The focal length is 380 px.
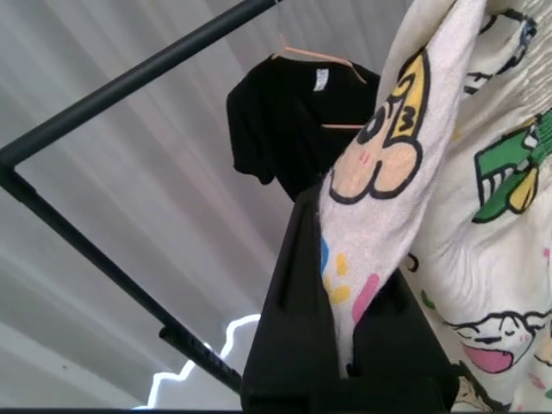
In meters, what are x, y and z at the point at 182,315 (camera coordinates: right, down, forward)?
(-0.346, 0.404, 1.422)

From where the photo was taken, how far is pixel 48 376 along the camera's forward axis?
130.5 cm

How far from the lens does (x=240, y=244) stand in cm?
138.7

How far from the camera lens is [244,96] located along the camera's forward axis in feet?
2.10

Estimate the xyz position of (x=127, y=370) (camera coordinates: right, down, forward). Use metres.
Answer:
(-0.554, 0.613, 1.432)

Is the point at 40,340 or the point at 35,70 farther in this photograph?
the point at 40,340

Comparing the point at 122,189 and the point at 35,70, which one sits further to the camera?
the point at 122,189

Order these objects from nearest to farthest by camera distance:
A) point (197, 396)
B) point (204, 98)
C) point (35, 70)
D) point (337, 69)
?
point (337, 69) → point (35, 70) → point (204, 98) → point (197, 396)

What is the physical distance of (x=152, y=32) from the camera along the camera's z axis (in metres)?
0.93

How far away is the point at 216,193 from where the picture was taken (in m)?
1.25

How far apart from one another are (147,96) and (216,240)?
54.1 centimetres

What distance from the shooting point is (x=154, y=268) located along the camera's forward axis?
4.220 feet

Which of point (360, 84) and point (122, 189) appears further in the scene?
point (122, 189)

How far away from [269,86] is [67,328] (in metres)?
1.09

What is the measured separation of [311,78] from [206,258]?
923mm

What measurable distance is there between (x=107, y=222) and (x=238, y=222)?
41.8 centimetres

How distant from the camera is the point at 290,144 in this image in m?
0.67

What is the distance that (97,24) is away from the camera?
0.88 meters

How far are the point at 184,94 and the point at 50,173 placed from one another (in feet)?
1.33

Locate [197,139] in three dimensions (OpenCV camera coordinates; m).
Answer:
(-0.231, -0.201, 1.132)

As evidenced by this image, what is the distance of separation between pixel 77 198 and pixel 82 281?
0.28m

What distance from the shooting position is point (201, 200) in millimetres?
1238

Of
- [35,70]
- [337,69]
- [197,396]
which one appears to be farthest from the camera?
[197,396]
